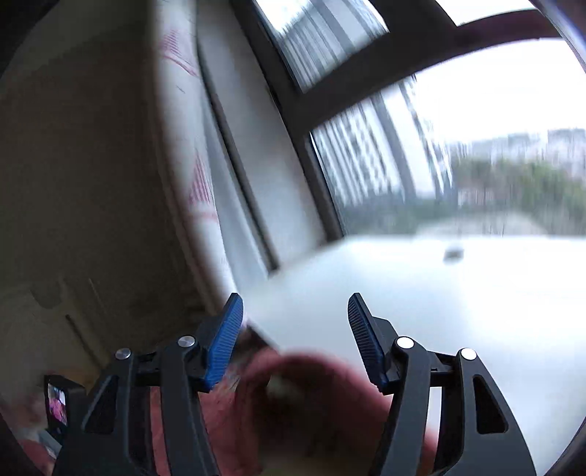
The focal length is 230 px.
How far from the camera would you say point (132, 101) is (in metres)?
0.798

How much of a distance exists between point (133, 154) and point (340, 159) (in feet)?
3.358

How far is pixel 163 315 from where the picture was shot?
0.961m

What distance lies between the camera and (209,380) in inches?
2.44

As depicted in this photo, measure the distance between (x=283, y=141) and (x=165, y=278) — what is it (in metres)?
0.859

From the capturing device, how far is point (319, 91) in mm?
630

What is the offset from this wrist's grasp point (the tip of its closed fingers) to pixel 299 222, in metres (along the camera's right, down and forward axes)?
(0.013, -0.109, 0.743)

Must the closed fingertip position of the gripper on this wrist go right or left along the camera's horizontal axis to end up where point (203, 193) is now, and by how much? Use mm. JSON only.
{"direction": "left", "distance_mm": 200}

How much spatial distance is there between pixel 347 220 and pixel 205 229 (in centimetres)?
57.9

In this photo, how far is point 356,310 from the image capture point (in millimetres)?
101

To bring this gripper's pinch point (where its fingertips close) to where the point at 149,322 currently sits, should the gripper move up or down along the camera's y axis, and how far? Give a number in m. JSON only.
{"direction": "down", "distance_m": 0.387}

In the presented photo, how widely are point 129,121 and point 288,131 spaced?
0.886 m

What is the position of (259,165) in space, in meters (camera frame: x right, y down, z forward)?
(-0.137, -0.284, 0.798)

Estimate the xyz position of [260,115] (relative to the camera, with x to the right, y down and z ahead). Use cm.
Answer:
(-14.0, -50.0, 78.4)

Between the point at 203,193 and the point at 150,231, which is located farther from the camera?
the point at 150,231

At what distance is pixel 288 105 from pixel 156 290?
1060 mm

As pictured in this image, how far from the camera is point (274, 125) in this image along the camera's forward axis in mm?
813

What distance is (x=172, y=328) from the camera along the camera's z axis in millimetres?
965

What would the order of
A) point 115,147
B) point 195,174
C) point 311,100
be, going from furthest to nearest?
1. point 115,147
2. point 311,100
3. point 195,174

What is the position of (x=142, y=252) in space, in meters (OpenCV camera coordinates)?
(-0.778, 0.055, 0.944)

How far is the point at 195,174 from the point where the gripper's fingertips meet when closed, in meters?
0.412

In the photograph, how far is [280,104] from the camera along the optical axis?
80.1 centimetres

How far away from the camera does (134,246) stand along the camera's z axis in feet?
3.036

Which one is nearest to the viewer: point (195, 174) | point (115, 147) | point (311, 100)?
point (195, 174)

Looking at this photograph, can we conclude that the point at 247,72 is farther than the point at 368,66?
Yes

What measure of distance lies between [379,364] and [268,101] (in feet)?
3.187
